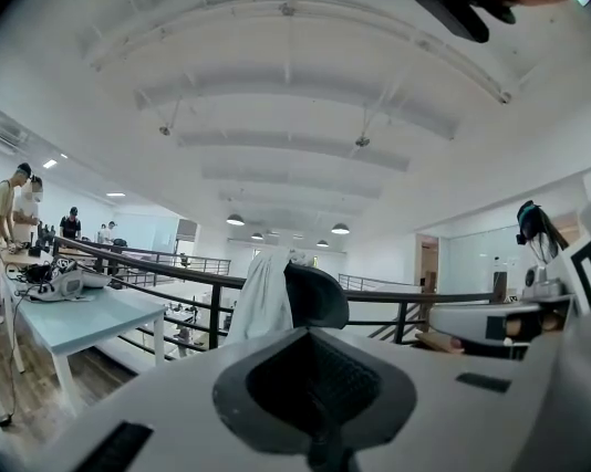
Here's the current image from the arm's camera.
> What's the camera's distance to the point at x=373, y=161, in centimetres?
414 cm or so.
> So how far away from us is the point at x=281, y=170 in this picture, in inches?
Estimated at 210 in.
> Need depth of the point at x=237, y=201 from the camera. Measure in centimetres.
Around 717 cm.
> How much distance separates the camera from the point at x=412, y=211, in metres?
The camera is 3.92 m from the point at x=412, y=211.
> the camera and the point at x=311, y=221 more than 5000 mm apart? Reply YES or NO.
YES.
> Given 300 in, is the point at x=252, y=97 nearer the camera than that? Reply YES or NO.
YES.
